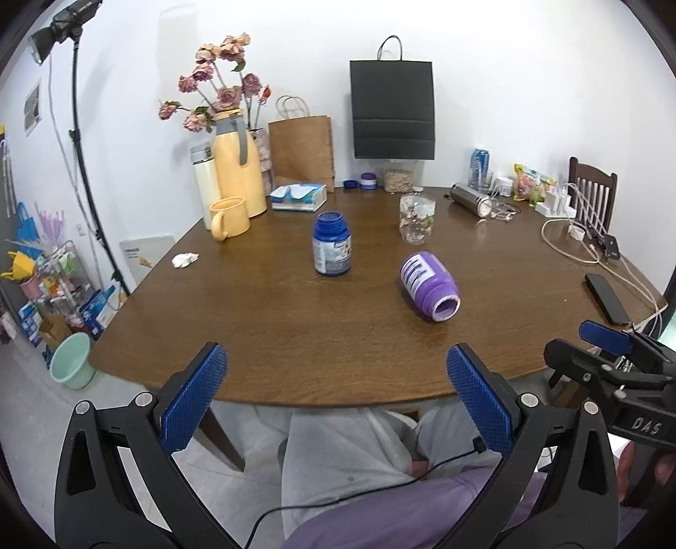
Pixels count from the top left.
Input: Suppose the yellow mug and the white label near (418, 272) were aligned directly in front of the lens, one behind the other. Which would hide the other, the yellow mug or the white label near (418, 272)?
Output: the white label
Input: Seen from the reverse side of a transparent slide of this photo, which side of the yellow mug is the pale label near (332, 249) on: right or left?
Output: left
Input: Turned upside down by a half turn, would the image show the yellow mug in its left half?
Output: no
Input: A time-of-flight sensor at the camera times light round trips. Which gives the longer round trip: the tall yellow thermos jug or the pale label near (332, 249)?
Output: the tall yellow thermos jug
